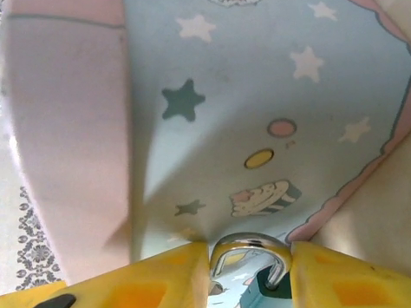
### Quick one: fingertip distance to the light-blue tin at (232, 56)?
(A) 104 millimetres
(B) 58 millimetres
B

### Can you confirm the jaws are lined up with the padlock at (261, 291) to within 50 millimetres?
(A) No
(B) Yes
B

